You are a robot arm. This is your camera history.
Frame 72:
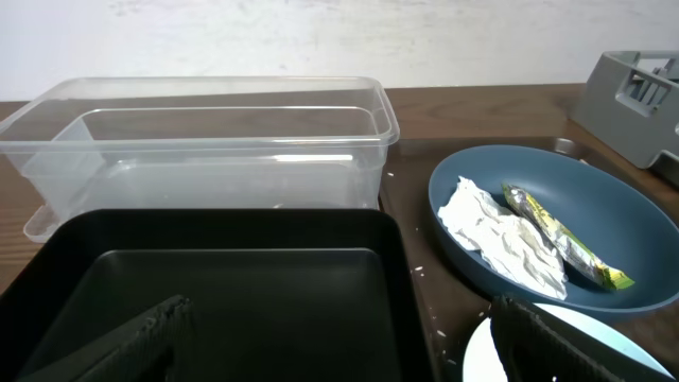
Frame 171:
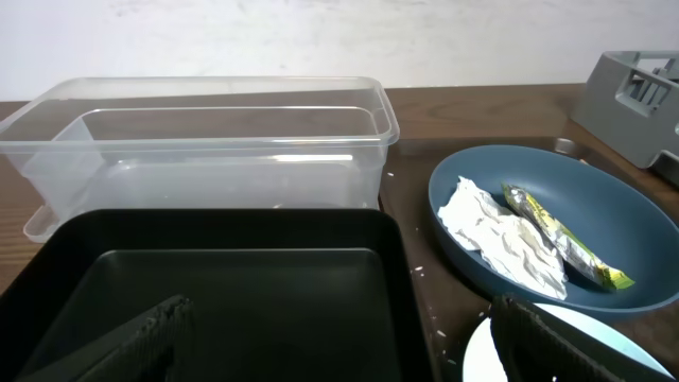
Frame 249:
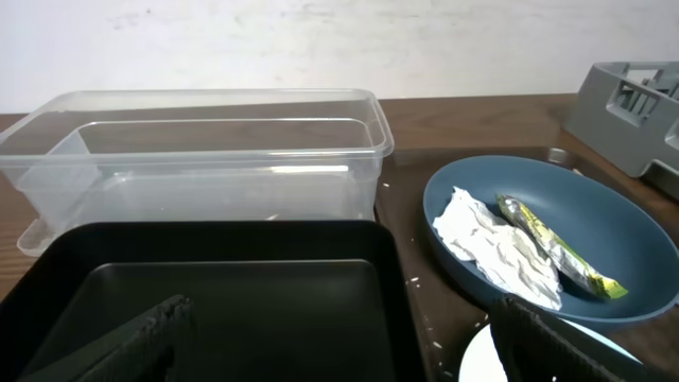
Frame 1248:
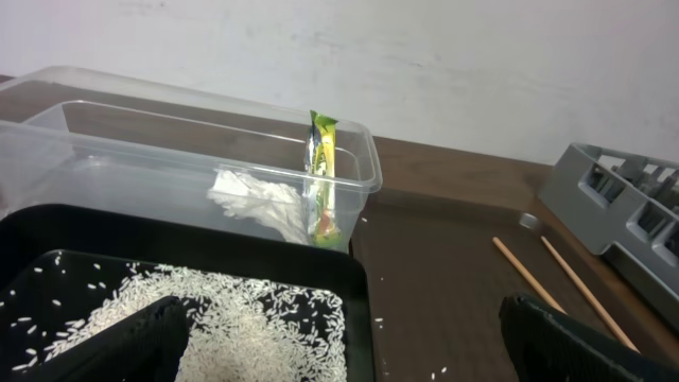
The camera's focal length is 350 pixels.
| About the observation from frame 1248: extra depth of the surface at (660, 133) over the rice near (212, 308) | 18 in. |
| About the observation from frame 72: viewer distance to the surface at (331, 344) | 10 in. |
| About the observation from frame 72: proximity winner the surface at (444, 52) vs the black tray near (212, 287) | The black tray near (212, 287). |
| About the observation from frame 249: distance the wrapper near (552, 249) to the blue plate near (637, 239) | 3 in. |
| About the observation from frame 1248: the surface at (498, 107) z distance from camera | 25 in. |
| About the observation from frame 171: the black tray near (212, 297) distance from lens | 11 in. |
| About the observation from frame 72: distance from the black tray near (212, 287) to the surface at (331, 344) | 4 in. |
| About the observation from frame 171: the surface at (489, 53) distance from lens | 24 in. |
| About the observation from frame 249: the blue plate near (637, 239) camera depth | 12 in. |
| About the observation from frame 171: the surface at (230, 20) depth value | 20 in. |
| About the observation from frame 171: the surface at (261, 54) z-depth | 21 in. |
